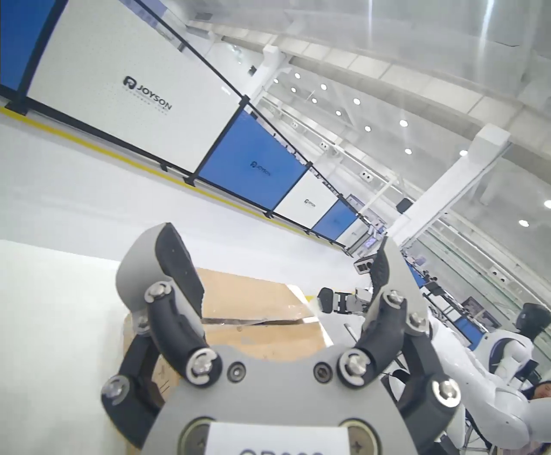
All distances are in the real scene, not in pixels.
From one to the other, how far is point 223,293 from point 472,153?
8.12 metres

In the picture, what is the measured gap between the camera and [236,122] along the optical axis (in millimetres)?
2246

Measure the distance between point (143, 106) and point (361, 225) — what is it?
5298 millimetres

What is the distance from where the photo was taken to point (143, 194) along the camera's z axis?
166.2 centimetres

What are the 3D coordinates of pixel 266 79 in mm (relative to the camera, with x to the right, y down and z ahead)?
(-476, -5009, 6730)

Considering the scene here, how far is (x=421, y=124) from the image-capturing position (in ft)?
22.62

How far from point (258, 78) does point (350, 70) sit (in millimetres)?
3327

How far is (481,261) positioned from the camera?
7.13m

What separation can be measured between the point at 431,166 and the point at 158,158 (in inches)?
346.26

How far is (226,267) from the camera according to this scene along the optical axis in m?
1.72

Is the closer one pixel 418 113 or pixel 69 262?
pixel 69 262

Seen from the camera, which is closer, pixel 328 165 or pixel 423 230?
pixel 423 230

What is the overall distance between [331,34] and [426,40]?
10.261 ft

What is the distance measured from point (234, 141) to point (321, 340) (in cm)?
239.3

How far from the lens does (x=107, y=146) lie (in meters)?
1.80

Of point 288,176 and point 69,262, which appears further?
point 288,176

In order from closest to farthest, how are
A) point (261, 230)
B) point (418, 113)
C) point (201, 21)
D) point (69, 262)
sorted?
point (69, 262), point (261, 230), point (201, 21), point (418, 113)

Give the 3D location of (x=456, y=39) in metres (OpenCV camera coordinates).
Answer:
(4.691, -5.024, 4.761)

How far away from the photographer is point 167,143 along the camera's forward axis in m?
2.02

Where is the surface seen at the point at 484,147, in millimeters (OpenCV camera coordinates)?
(5663, -2247, 5252)

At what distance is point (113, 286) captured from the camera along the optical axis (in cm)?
39.4

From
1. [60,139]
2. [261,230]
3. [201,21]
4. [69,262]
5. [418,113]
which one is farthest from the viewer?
[418,113]

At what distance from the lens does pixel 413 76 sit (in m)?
6.23
